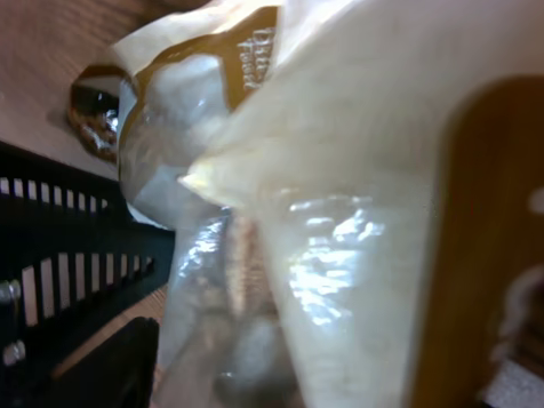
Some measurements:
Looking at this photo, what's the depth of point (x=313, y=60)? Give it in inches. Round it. 4 in.
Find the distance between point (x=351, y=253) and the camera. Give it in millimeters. 93 mm.
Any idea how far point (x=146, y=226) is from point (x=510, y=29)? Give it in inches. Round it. 5 in.
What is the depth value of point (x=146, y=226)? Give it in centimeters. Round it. 13 cm.
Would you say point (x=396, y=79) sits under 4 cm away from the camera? No.
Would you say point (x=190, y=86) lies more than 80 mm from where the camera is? Yes.
